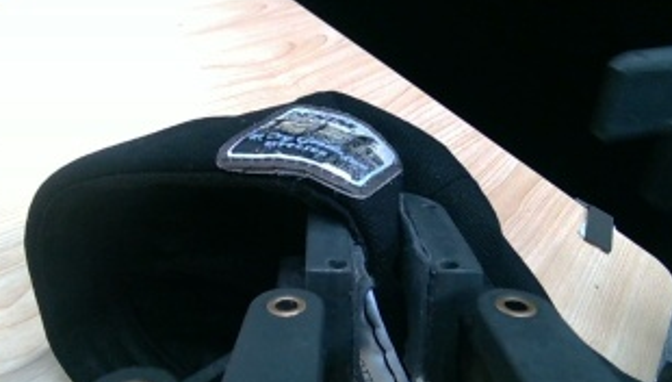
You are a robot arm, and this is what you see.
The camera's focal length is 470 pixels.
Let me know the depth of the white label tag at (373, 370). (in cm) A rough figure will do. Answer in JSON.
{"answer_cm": 9}
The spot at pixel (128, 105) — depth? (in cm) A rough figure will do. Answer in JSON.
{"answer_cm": 30}
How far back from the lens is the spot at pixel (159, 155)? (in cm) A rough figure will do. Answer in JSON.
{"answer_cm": 10}
